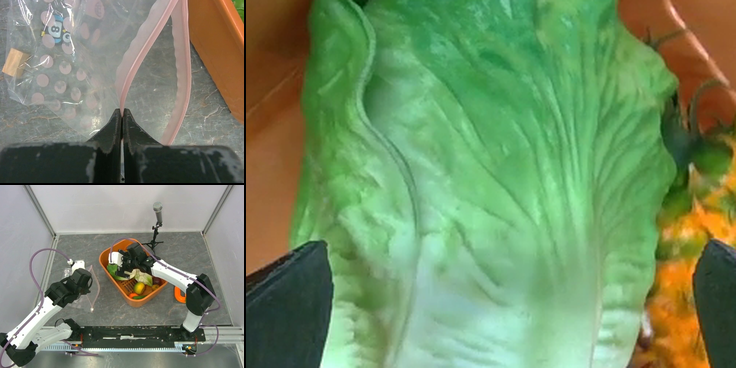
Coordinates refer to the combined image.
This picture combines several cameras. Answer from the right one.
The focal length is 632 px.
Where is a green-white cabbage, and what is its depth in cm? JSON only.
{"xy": [487, 165], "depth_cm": 16.2}
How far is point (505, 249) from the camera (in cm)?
16.3
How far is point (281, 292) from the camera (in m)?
0.116
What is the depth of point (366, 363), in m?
0.165
